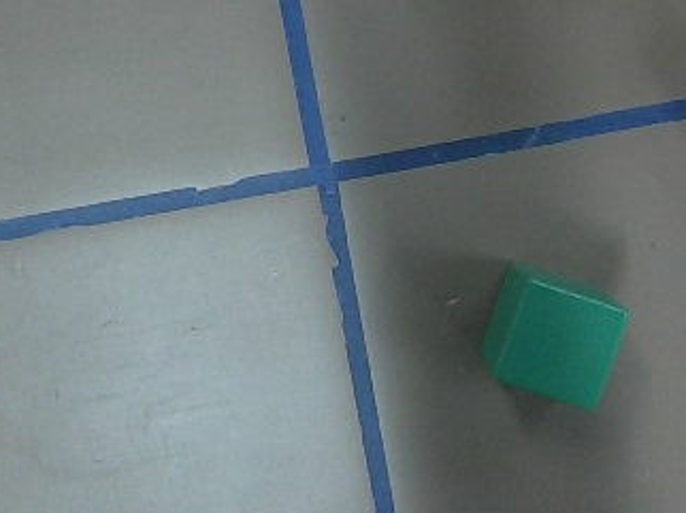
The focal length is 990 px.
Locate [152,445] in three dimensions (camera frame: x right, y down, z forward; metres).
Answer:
(-0.095, 0.094, 0.502)

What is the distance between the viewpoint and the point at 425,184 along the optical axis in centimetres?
47.9

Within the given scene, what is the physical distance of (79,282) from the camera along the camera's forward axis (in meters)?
0.487

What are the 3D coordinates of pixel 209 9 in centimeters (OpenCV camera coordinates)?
(-6.3, -11.8, 46.4)

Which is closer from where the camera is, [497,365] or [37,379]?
[497,365]

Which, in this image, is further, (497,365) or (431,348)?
(431,348)

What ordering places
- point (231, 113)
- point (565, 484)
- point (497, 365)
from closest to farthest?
point (497, 365)
point (231, 113)
point (565, 484)

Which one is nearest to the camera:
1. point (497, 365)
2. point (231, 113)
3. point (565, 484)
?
point (497, 365)

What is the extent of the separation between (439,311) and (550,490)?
108 millimetres

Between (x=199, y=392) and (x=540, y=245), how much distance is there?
184 mm

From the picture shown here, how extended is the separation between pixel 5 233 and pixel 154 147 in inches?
3.31

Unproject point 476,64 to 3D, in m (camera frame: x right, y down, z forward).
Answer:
(0.064, -0.092, 0.470)

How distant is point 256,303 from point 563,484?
0.180 m

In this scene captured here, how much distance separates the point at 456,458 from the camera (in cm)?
50.4

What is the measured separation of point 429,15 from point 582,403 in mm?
193

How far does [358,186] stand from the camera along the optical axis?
0.479m

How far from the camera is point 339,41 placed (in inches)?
18.39

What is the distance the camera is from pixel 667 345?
1.622 feet

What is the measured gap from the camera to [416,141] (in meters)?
0.476

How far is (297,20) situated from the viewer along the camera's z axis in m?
0.465

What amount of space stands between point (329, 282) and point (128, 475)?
141mm

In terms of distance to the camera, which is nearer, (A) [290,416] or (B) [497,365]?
(B) [497,365]

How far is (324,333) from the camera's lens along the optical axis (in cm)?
49.2
